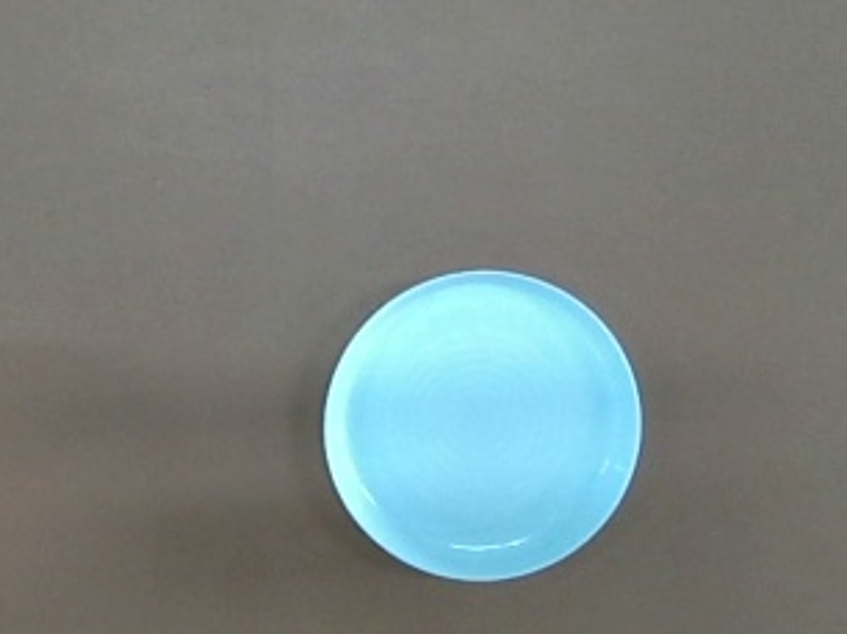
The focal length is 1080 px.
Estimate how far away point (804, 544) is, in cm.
65.0
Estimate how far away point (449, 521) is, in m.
0.643
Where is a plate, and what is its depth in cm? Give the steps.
Position in the image: (483, 400)
Opposite edges: (325, 426), (640, 426)
Apparent span = 640 - 325 = 315 px
Physical span ~ 18.4 cm
Distance = focal length * physical span / apparent span = 1080 * 18.4 / 315 = 63.1 cm
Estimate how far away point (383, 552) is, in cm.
65.5
